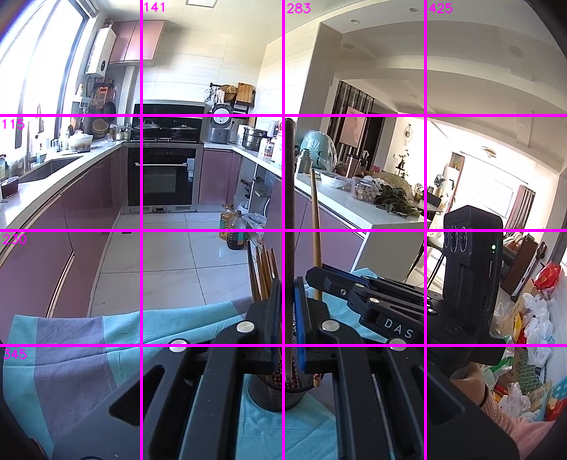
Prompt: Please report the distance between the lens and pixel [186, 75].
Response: 6.3ft

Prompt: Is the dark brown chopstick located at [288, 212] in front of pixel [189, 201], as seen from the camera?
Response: Yes

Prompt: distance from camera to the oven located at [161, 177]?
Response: 6.3ft

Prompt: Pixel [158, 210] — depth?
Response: 6.8ft

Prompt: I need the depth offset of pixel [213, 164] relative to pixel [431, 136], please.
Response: -7.0ft

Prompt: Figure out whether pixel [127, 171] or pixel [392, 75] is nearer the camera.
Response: Pixel [127, 171]

